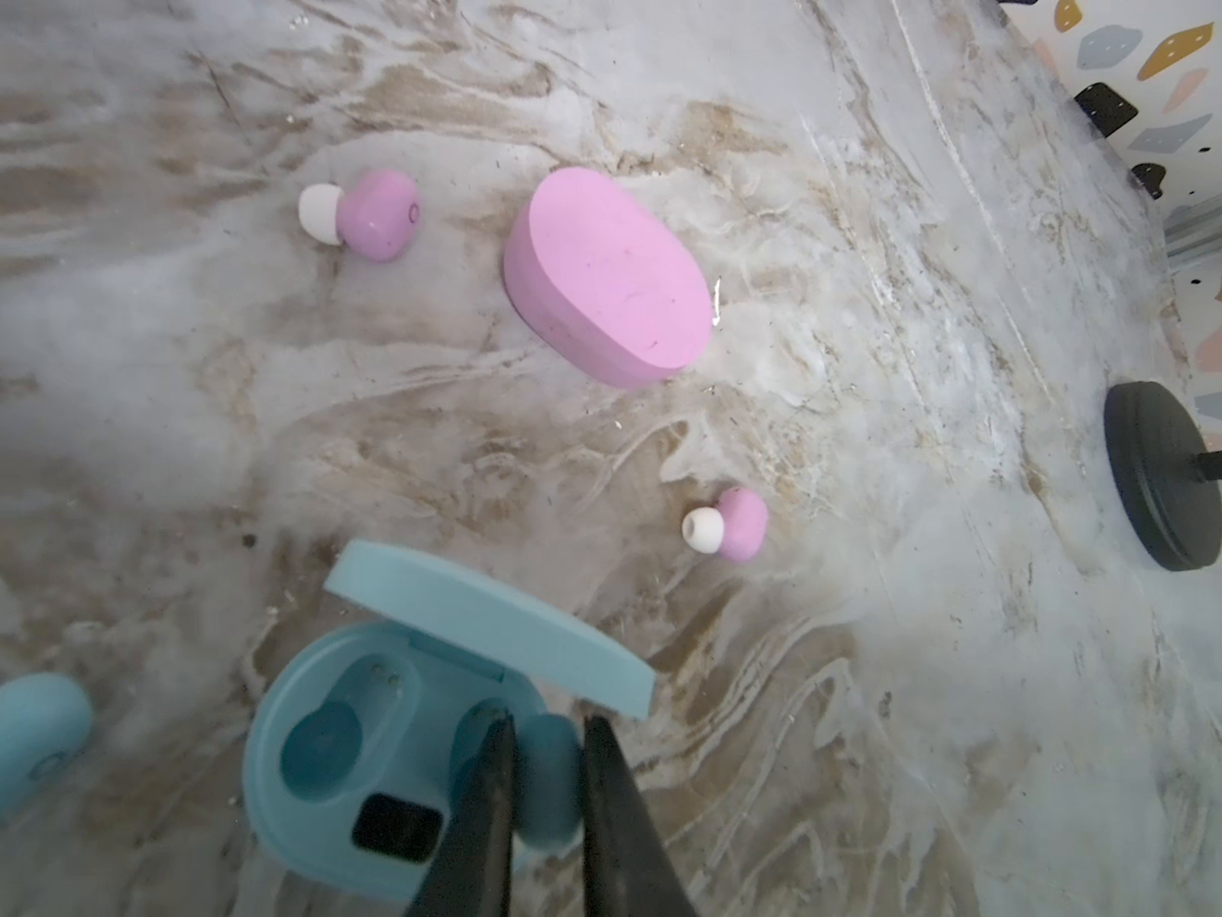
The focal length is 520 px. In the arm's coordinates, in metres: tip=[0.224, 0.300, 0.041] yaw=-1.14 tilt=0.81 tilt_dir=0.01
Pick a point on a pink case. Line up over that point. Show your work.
Pink case: pixel (604, 281)
Going straight down, the gripper lands at: (542, 746)
Offset right in the picture ≈ 0.017 m
Offset up in the picture ≈ 0.095 m
Picture right, in the arm's axes = (cos(yaw), sin(yaw)) = (cos(-1.14), sin(-1.14)) = (0.418, -0.909)
Picture up, in the arm's axes = (-sin(yaw), cos(yaw)) = (0.909, 0.418)
Move = offset right * picture right + offset up * picture up = 0.017 * (0.418, -0.909) + 0.095 * (0.909, 0.418) = (0.093, 0.024) m
Target = tip + move = (0.224, 0.300) + (0.093, 0.024) = (0.317, 0.324) m
Length of the move = sqrt(0.093^2 + 0.024^2) = 0.096 m
Lined up already (within 0.02 m)? 0.096 >= 0.02, so no
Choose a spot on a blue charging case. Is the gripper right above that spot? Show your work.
Blue charging case: pixel (380, 708)
Going straight down, the gripper lands at: (542, 746)
Offset right in the picture ≈ -0.028 m
Offset up in the picture ≈ 0.006 m
Picture right, in the arm's axes = (cos(yaw), sin(yaw)) = (cos(-1.14), sin(-1.14)) = (0.418, -0.909)
Picture up, in the arm's axes = (-sin(yaw), cos(yaw)) = (0.909, 0.418)
Move = offset right * picture right + offset up * picture up = -0.028 * (0.418, -0.909) + 0.006 * (0.909, 0.418) = (-0.006, 0.028) m
Target = tip + move = (0.224, 0.300) + (-0.006, 0.028) = (0.218, 0.328) m
Length of the move = sqrt((-0.006)^2 + 0.028^2) = 0.029 m
Lined up (within 0.02 m)? 0.029 >= 0.02, so no
